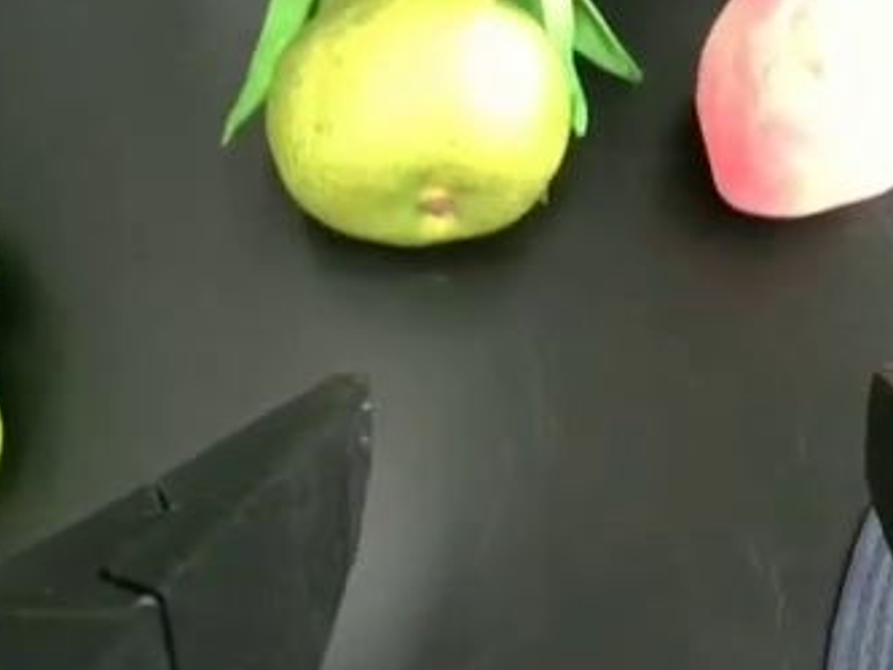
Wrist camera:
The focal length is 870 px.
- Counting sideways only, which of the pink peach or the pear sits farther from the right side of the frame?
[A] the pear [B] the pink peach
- [A] the pear
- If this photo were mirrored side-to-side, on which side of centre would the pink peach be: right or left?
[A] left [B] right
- [A] left
